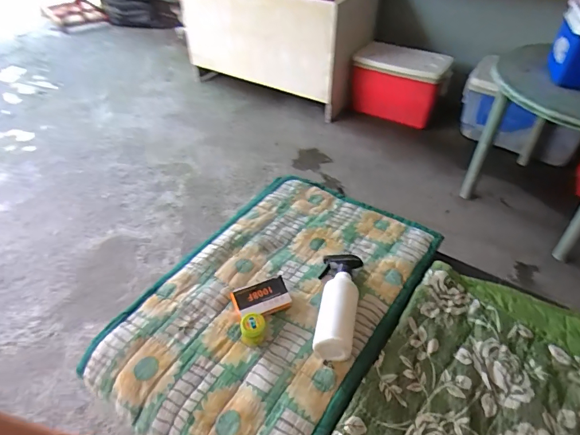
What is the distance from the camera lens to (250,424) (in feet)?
2.162

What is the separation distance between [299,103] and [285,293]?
2255 millimetres

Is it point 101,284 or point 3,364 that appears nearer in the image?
point 3,364

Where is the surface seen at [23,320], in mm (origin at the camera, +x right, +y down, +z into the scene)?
(-1075, 414, 1688)

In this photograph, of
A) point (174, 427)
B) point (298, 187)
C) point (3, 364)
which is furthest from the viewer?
point (3, 364)

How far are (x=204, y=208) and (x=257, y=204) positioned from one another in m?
1.135

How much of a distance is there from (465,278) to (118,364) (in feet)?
2.352

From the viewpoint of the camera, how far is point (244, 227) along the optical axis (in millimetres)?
985

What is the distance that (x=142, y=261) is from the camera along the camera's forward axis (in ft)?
6.318

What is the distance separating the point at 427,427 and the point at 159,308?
534 millimetres

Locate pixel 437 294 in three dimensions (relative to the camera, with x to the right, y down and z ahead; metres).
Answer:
(0.306, 0.159, 0.845)

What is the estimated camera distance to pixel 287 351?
2.453 ft

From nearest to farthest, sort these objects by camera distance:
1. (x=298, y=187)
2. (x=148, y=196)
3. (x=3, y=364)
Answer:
(x=298, y=187) < (x=3, y=364) < (x=148, y=196)

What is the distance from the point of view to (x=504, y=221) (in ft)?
6.819

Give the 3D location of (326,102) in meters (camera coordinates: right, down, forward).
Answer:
(0.249, -0.771, 2.742)

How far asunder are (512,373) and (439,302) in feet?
0.573

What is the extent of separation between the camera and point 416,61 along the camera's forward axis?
2603 millimetres

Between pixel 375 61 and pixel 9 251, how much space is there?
7.570 feet

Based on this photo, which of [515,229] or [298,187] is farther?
[515,229]

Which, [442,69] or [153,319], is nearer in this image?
[153,319]

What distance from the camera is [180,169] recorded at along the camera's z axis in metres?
2.387

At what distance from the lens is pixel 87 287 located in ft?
5.989

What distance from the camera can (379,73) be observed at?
2.623 meters
